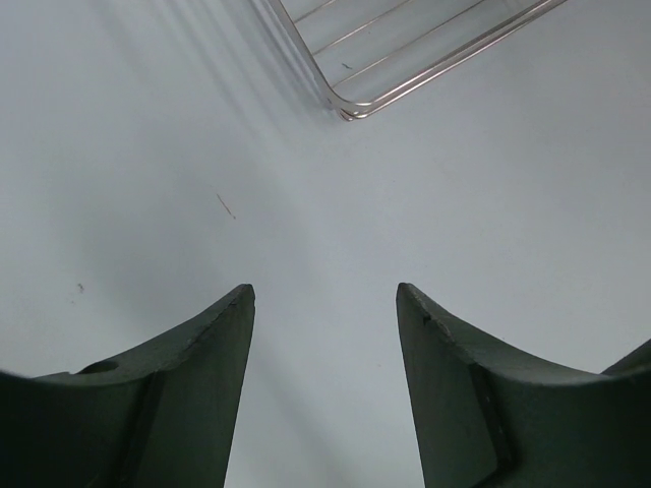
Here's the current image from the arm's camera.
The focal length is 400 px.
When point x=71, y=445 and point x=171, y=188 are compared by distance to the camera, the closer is point x=71, y=445.
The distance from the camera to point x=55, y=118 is 32.8 centimetres.
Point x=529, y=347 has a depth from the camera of 35.4 centimetres.
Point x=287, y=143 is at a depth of 34.0 centimetres.
